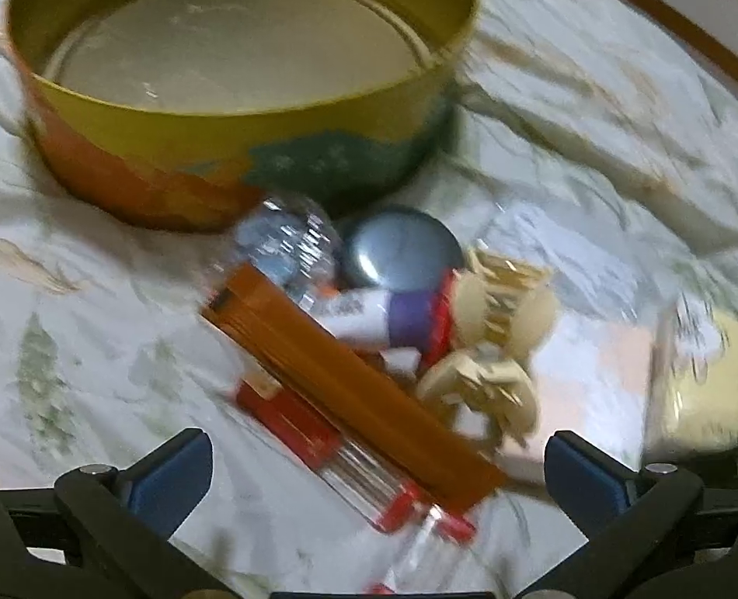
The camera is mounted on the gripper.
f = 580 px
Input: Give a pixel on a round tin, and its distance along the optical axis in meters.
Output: (238, 118), 0.214m
